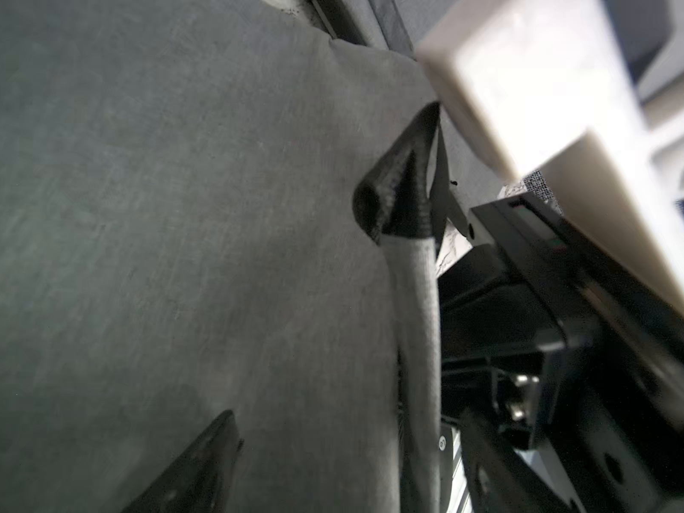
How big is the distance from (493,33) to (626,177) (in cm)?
3.6

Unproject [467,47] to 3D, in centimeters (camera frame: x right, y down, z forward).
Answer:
(1.9, -3.0, 4.4)

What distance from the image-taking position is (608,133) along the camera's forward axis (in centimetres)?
4.9

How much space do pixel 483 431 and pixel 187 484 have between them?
7.7 centimetres

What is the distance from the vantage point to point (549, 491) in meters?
0.062

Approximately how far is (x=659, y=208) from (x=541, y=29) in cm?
4.1

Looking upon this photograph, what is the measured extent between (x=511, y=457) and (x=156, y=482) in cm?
8.4

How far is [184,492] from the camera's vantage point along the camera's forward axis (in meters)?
0.064

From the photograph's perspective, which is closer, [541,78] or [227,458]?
[541,78]

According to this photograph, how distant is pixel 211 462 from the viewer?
0.076 meters

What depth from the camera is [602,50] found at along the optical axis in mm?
44

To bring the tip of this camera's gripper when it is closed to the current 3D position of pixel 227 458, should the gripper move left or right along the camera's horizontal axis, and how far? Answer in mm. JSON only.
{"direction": "left", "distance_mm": 34}

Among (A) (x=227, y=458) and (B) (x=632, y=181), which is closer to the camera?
(B) (x=632, y=181)

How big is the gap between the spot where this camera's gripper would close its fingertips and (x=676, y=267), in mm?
92

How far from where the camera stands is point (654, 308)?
0.070 metres

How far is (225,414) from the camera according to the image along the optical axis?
0.088 meters

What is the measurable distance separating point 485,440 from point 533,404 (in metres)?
0.021

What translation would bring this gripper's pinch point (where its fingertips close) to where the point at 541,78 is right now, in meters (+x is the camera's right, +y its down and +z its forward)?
(0.032, -0.077, -0.050)

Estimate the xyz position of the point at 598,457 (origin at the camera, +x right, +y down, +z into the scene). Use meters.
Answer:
(0.071, 0.052, 0.080)

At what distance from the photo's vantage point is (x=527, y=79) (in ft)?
0.149

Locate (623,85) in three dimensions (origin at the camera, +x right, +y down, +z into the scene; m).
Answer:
(0.045, -0.025, 0.046)

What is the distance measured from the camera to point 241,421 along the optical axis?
141 millimetres
